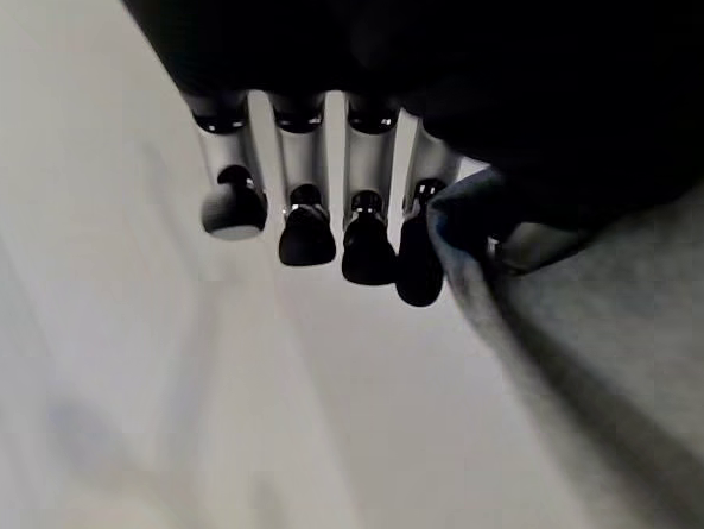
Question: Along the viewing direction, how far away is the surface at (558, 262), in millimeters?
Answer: 72

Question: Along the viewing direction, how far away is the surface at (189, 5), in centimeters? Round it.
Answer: 6

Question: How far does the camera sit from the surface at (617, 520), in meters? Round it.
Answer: 0.06

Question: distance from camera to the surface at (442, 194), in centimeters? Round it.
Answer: 9

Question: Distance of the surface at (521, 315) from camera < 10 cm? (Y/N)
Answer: Y

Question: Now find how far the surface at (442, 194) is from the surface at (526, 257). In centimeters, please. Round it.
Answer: 2

